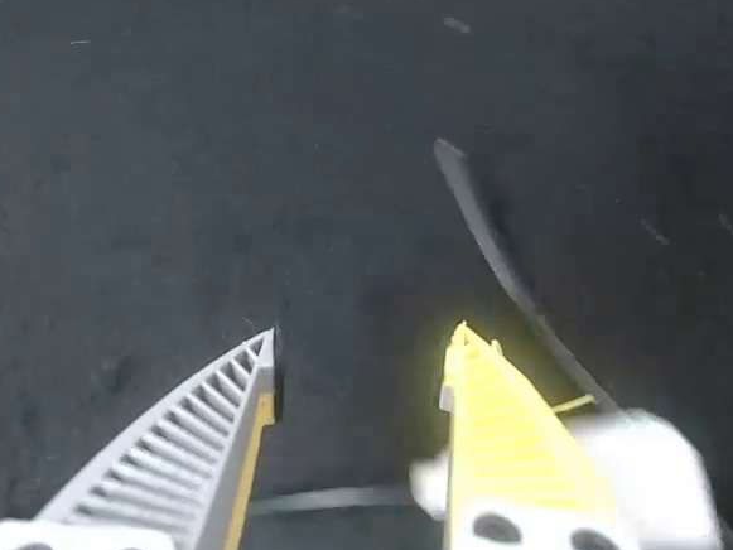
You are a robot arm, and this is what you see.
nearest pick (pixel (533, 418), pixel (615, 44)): Pixel (533, 418)
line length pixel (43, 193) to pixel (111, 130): 35mm
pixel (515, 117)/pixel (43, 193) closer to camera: Pixel (515, 117)
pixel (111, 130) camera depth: 215mm
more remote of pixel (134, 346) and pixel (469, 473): Pixel (134, 346)
